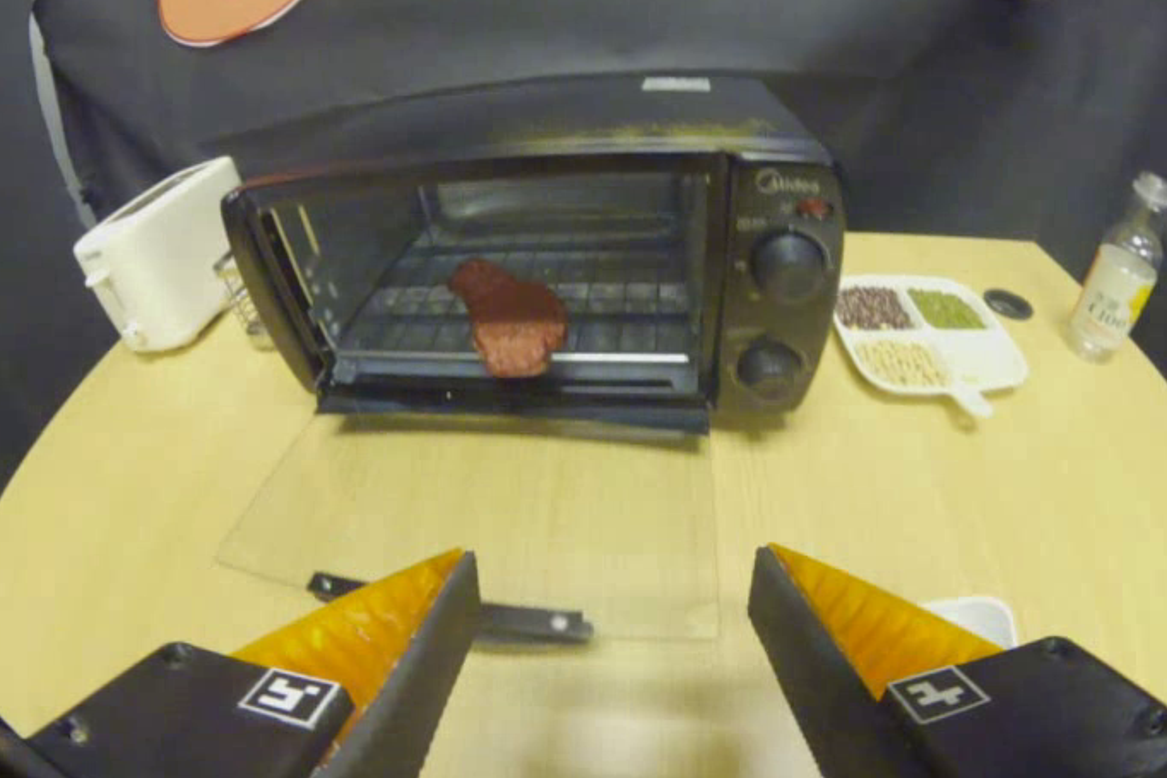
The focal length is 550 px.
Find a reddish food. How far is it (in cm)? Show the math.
Position in the image: (510, 320)
Edges: (472, 331), (555, 295)
Apparent size = √((555 − 472)² + (331 − 295)²) = 90 px
Actual size ≈ 6.0 cm
Distance from the camera = focal length × actual size ÷ apparent size = 550 × 6.0 ÷ 90 = 36.7 cm
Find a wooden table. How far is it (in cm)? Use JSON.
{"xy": [1049, 525], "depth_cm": 25.2}
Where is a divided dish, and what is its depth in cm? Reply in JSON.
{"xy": [926, 332], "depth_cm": 39.8}
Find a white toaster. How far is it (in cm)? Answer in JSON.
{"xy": [158, 253], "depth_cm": 38.9}
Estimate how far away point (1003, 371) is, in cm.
35.9
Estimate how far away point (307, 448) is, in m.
0.343
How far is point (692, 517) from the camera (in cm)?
29.5
